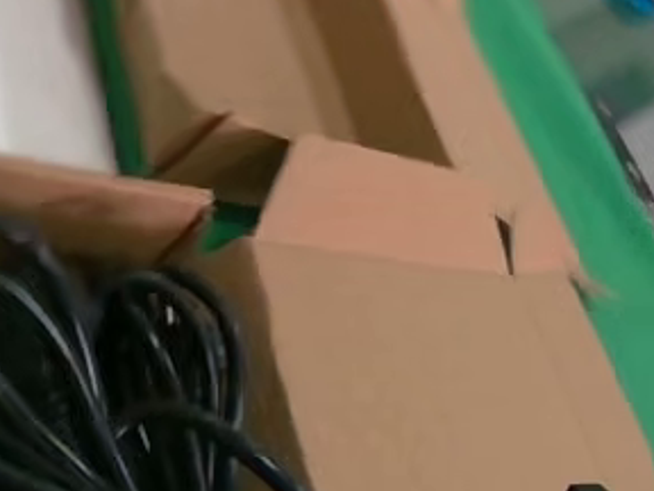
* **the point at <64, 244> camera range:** 312 mm.
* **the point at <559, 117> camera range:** 809 mm.
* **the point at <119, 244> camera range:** 328 mm.
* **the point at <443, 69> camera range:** 636 mm.
